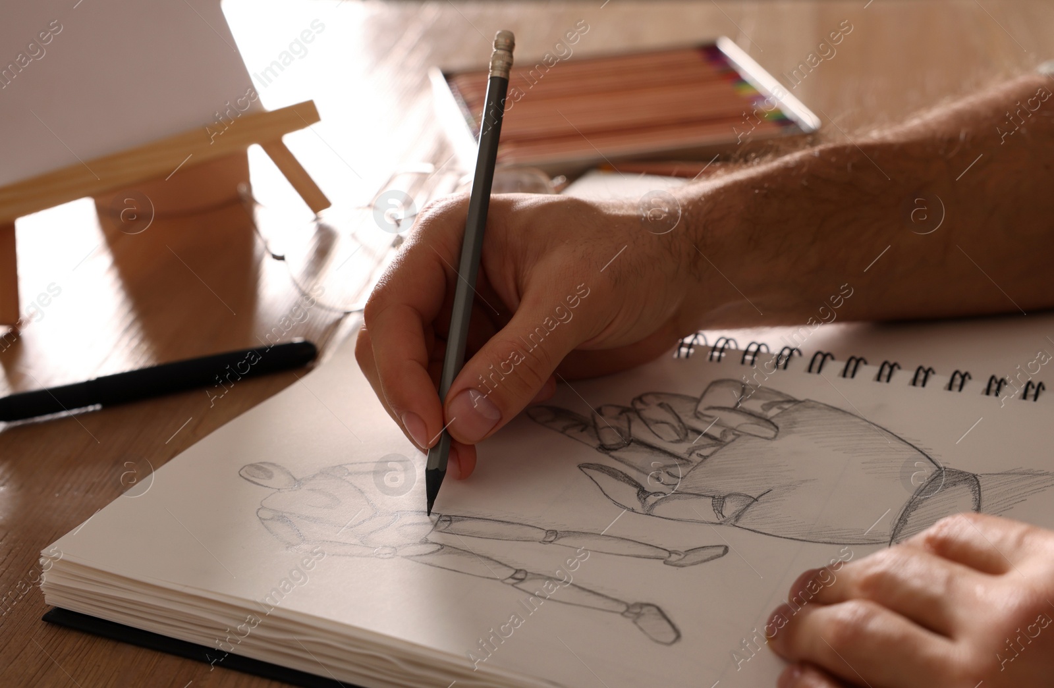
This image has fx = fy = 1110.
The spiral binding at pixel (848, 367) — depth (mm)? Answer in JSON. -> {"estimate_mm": 448}
